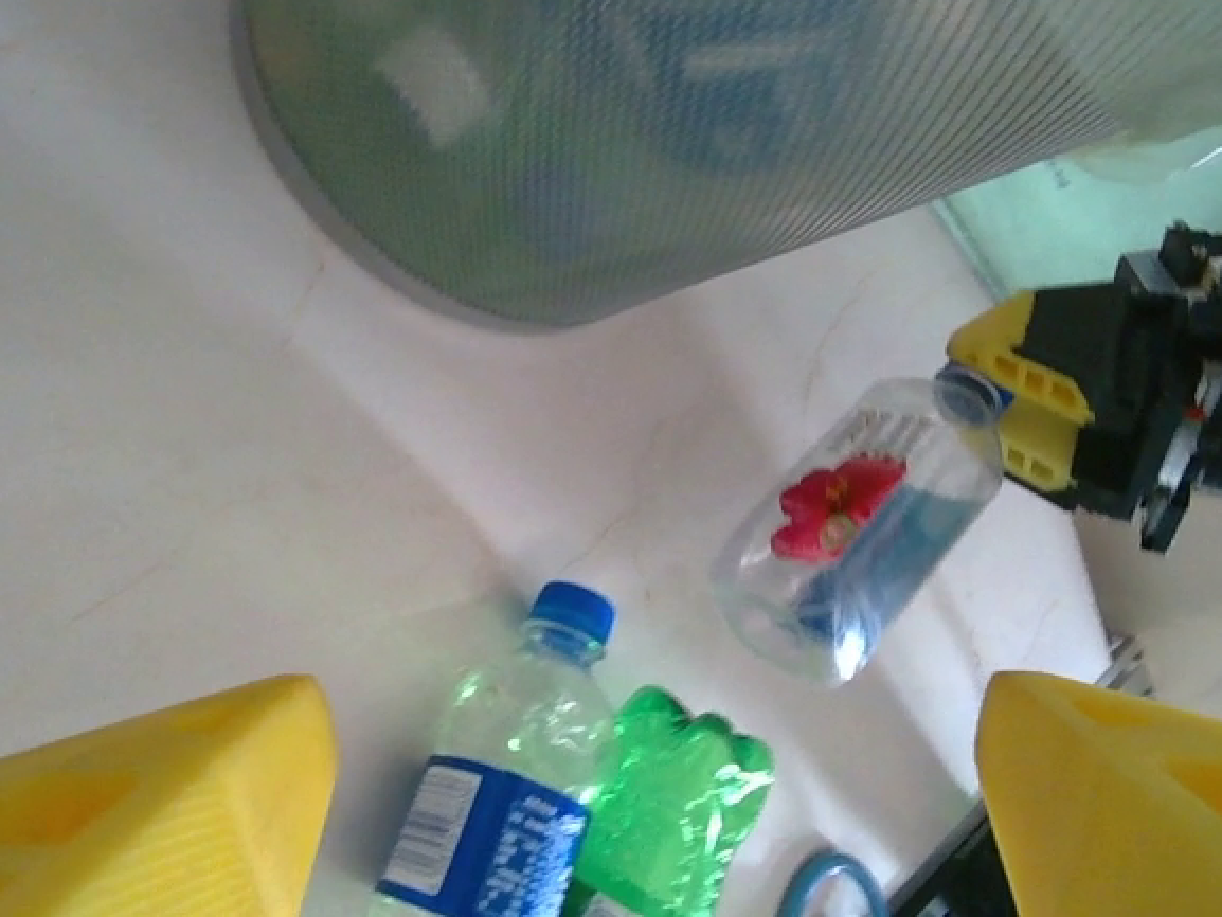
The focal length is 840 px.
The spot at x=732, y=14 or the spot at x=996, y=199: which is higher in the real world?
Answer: The spot at x=732, y=14
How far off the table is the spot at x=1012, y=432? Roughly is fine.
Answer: About 13 cm
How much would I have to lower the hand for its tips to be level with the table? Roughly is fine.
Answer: About 21 cm
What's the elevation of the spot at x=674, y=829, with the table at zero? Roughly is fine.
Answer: About 6 cm
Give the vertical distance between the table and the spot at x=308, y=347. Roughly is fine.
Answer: About 0 cm
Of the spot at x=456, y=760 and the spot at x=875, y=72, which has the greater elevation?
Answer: The spot at x=875, y=72
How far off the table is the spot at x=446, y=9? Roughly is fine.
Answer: About 12 cm
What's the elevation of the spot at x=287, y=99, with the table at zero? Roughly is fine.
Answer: About 3 cm
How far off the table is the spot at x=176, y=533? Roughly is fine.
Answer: About 0 cm
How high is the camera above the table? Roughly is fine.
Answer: About 28 cm
